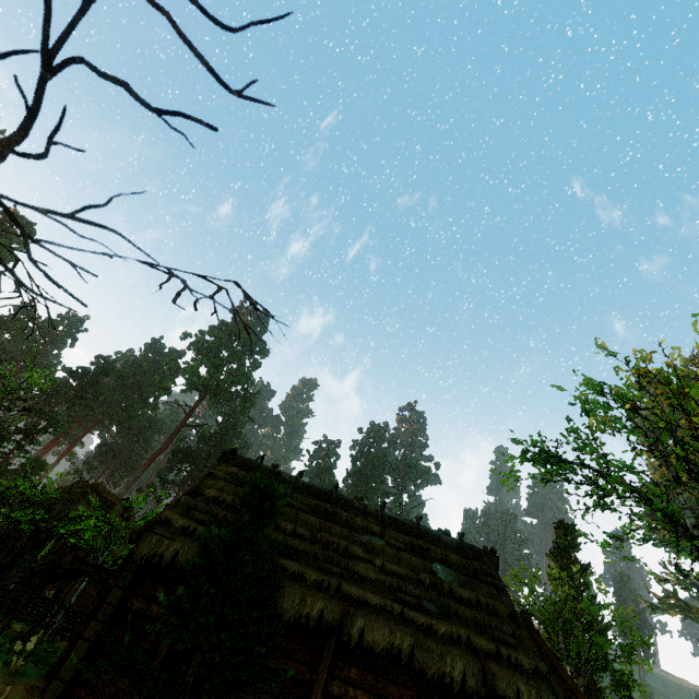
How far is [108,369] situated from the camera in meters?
59.8

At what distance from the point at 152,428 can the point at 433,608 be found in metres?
70.7

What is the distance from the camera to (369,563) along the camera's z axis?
1196cm

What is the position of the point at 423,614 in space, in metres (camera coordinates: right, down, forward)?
(2.22, 7.97, 10.52)

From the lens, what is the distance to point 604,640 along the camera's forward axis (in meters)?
24.0

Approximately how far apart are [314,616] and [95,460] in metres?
71.7

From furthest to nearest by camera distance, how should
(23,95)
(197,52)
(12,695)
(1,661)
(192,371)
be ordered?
(192,371)
(1,661)
(12,695)
(197,52)
(23,95)

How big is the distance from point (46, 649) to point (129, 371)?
66.1 metres

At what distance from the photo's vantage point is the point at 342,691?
891 centimetres

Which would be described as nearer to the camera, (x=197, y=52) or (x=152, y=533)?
(x=197, y=52)

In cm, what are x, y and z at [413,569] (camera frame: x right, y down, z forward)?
(228, 784, 1245)

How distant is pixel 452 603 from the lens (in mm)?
11375

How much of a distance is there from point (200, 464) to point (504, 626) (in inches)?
2479

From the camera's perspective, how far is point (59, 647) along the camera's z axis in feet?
39.2

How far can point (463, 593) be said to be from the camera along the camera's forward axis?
12.0 meters

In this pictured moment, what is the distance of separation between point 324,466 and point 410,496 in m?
19.3

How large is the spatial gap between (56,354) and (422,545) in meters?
75.0

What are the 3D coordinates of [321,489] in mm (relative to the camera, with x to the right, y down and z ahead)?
(-1221, 6152, 15320)

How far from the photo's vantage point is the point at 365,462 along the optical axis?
72.8 m

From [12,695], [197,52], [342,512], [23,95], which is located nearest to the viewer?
[23,95]

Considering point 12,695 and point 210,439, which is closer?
point 12,695

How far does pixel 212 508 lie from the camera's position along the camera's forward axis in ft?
38.4

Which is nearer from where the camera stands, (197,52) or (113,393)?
(197,52)
